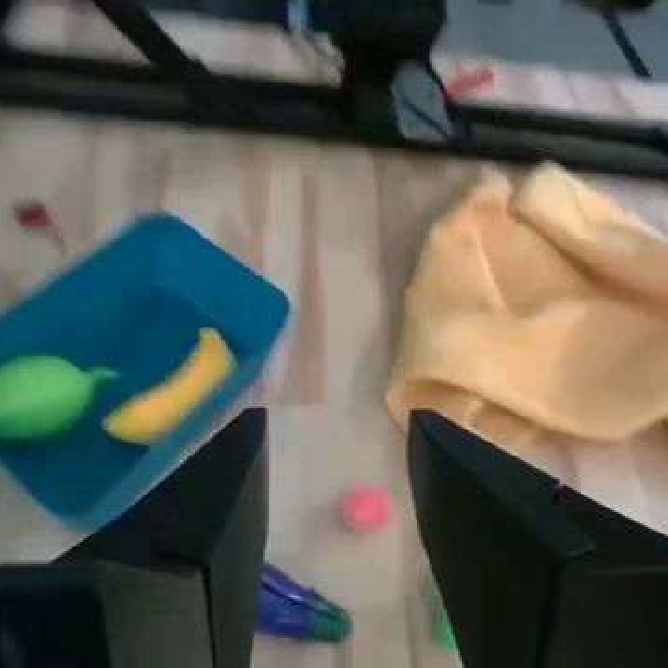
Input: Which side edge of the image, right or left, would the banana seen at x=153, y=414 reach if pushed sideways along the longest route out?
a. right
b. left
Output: a
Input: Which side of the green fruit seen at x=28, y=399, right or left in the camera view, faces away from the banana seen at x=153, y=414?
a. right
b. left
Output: b
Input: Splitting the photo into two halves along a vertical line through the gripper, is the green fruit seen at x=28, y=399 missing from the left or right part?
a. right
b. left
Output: a
